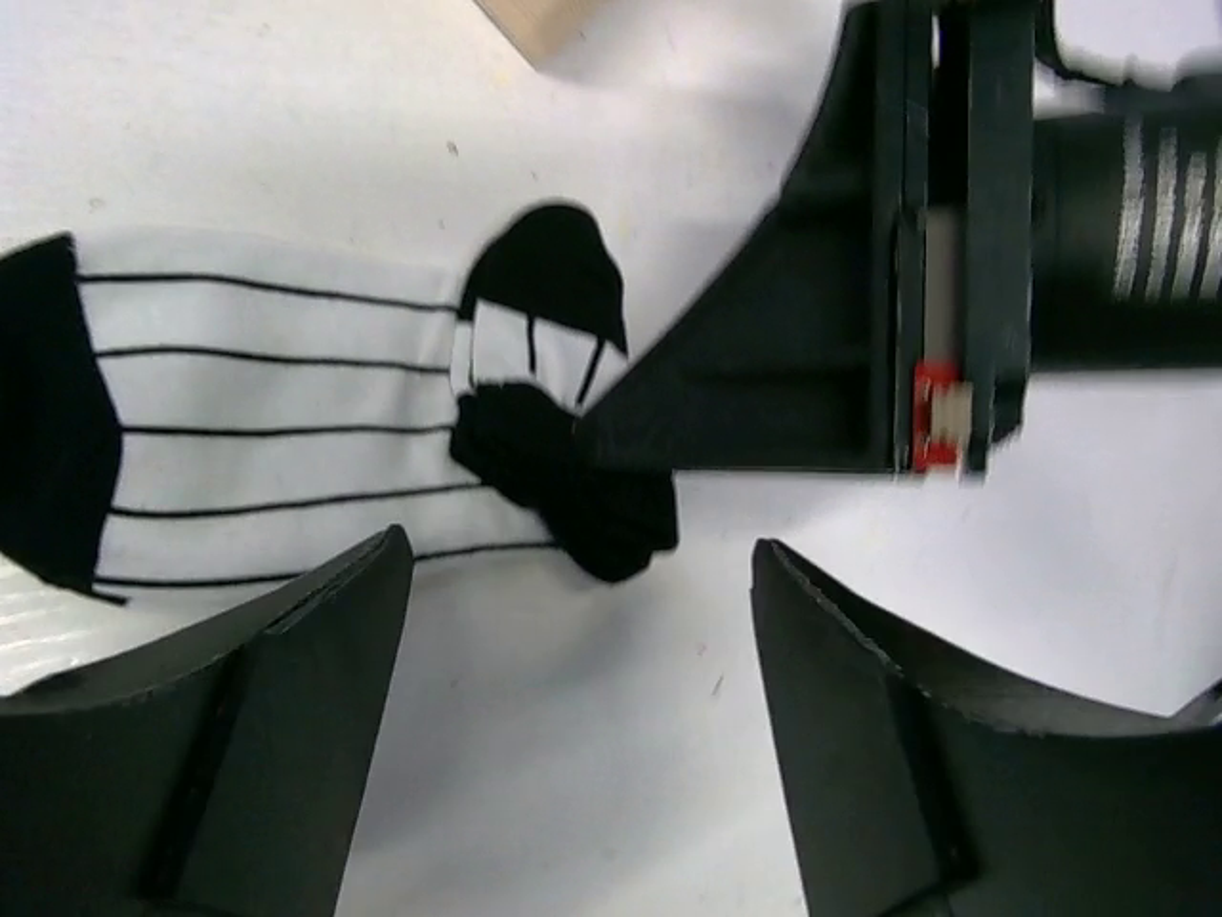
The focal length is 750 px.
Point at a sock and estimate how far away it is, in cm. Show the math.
Position in the image: (541, 342)
Endpoints: (503, 236), (587, 569)
Span in the image = sqrt((587 - 503)^2 + (569 - 236)^2) = 343 px
Real span ≈ 9.6 cm
Depth = focal length * real span / span in the image = 750 * 9.6 / 343 = 21.0 cm
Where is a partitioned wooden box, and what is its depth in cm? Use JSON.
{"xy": [537, 27], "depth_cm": 21.2}
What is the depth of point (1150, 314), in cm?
13.5
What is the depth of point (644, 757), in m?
0.221
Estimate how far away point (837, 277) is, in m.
0.162
